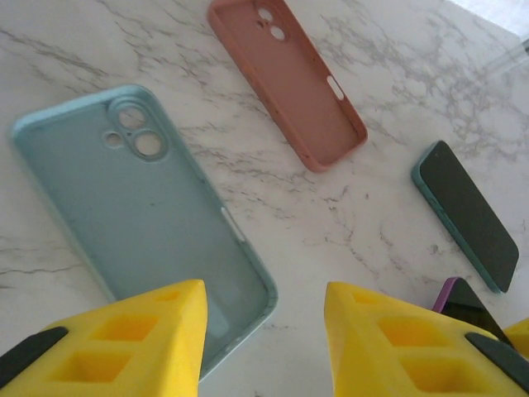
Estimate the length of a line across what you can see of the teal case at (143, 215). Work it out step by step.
True size ~ 15.3 cm
Opposite edges: (69, 101), (231, 350)
Size in pixels = sqrt((231 - 69)**2 + (350 - 101)**2) = 297 px
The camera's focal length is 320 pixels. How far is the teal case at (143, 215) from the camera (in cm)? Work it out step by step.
Distance from the camera = focal length * true size / size in pixels = 320 * 15.3 / 297 = 16.5 cm
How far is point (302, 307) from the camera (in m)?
0.20
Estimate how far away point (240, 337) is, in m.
0.17
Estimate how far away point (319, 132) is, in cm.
25.2
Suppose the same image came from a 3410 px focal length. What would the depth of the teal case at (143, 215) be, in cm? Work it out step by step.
Distance from the camera = focal length * true size / size in pixels = 3410 * 15.3 / 297 = 175.7 cm
